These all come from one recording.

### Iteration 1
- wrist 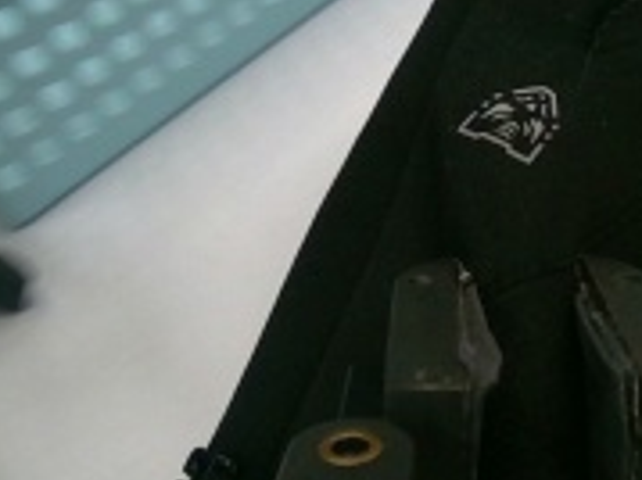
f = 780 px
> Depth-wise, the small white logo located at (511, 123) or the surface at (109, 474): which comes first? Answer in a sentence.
From the camera's viewpoint, the closer of the small white logo located at (511, 123) and the surface at (109, 474) is the small white logo located at (511, 123).

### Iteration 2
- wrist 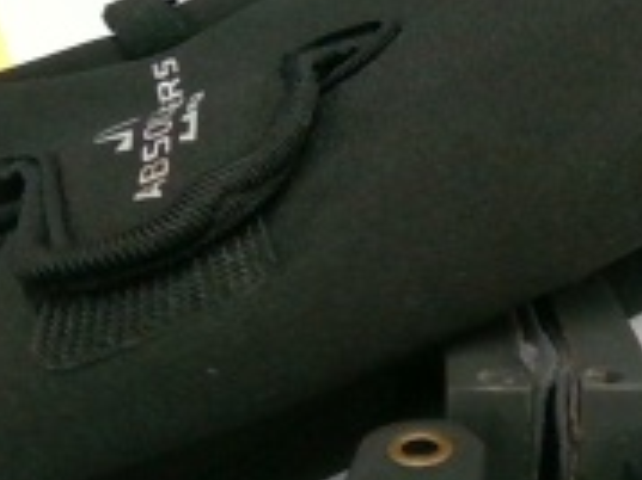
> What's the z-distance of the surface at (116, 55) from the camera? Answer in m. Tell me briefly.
The depth of the surface at (116, 55) is 0.180 metres.
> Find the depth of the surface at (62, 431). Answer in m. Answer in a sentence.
The surface at (62, 431) lies at roughly 0.089 metres from the camera.
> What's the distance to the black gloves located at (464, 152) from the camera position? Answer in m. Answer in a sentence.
The black gloves located at (464, 152) have a depth from the camera of 0.090 metres.
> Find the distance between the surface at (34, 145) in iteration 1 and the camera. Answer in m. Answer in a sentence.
Along the camera's viewing axis, the surface at (34, 145) in iteration 1 is 0.298 metres out.
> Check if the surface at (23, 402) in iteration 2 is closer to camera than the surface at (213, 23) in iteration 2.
yes
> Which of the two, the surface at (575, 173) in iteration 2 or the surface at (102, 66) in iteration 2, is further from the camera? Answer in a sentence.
Between the surface at (575, 173) in iteration 2 and the surface at (102, 66) in iteration 2, the one lying at greater depth is the surface at (102, 66) in iteration 2.
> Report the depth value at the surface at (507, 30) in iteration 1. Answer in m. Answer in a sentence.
The scene depth at the surface at (507, 30) in iteration 1 is 0.095 metres.
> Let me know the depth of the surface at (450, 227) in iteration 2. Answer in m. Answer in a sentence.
The distance between the lens and the surface at (450, 227) in iteration 2 is 0.087 metres.
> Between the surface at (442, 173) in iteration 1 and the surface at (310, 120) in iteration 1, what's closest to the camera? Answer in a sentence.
Of the two, the surface at (442, 173) in iteration 1 and the surface at (310, 120) in iteration 1, the one nearest the camera is the surface at (442, 173) in iteration 1.
